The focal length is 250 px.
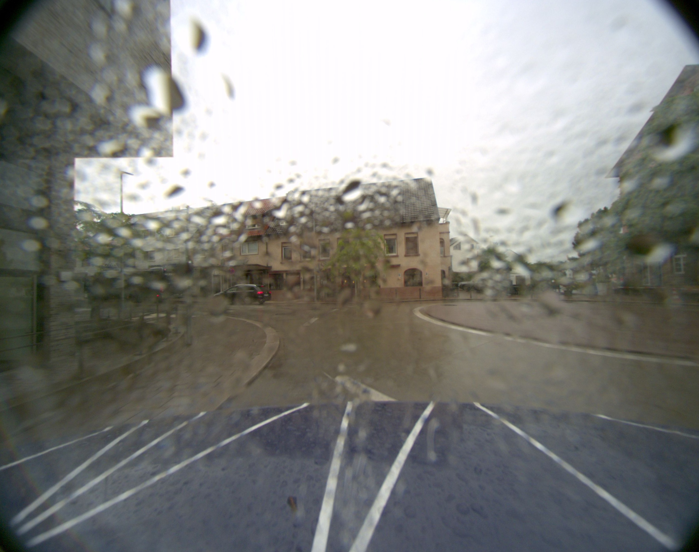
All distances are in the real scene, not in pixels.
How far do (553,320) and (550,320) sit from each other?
0.27 ft

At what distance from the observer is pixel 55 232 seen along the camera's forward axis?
699 centimetres

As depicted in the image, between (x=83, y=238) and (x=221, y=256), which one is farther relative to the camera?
(x=221, y=256)

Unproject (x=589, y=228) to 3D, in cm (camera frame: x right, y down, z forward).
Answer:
(3985, -839, 4092)

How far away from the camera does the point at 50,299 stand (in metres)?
6.85

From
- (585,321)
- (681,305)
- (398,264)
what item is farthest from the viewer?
(398,264)

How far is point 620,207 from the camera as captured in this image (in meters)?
17.9

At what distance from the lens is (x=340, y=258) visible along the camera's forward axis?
1846cm

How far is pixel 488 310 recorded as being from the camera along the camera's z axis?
1107 centimetres

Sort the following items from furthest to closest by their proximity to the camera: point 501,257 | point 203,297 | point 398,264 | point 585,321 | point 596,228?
point 501,257 > point 596,228 > point 203,297 > point 398,264 > point 585,321

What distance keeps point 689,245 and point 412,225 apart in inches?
657

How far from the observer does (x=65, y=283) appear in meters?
7.14

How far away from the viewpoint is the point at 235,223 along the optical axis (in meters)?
28.6

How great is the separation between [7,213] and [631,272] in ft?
115

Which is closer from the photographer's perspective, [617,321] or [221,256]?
[617,321]

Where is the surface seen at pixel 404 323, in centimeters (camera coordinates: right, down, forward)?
(183, 153, 842)

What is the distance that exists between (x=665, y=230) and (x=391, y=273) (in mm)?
16304

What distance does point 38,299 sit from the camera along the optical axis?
21.9ft

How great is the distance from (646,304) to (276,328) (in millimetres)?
19909

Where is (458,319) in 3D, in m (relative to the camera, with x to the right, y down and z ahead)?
(3.76, 1.43, 8.59)

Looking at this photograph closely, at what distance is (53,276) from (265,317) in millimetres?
6414

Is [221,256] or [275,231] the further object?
[221,256]

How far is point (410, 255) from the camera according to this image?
21.3 metres
